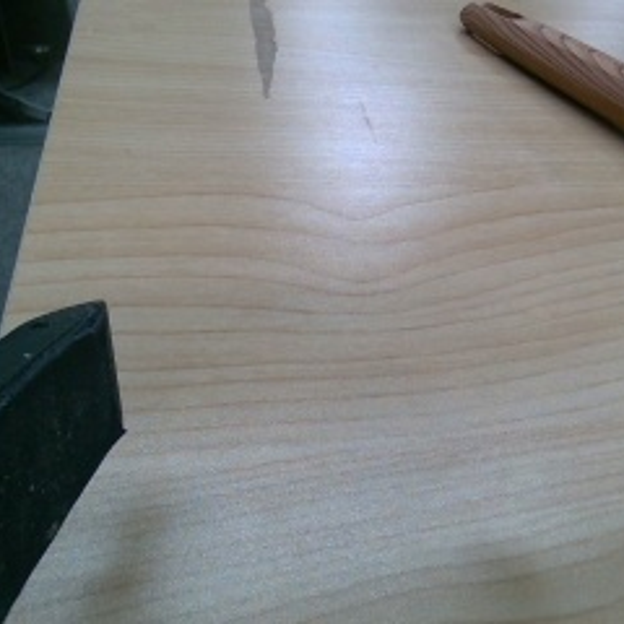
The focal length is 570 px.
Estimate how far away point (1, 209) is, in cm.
104.4
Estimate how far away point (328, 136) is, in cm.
19.2
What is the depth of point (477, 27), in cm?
24.8
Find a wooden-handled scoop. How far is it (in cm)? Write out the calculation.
Position in the image: (620, 92)
Opposite edges: (578, 101), (604, 54)
Apparent size = sqrt((604 - 578)^2 + (101 - 54)^2) = 54 px
Physical size ≈ 2.0 cm
Distance = focal length * physical size / apparent size = 570 * 2.0 / 54 = 21.1 cm
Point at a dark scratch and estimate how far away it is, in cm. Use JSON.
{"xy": [263, 35], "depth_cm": 23.1}
